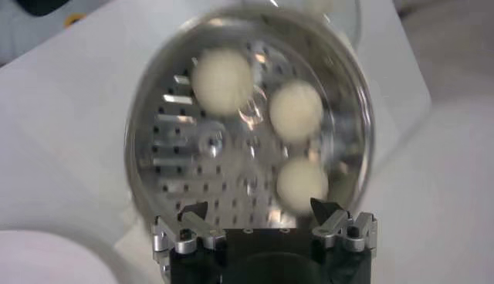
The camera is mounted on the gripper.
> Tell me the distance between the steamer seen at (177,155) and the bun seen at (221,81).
10.4 cm
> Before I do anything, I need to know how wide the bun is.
7.1 cm
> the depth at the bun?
27.6 cm
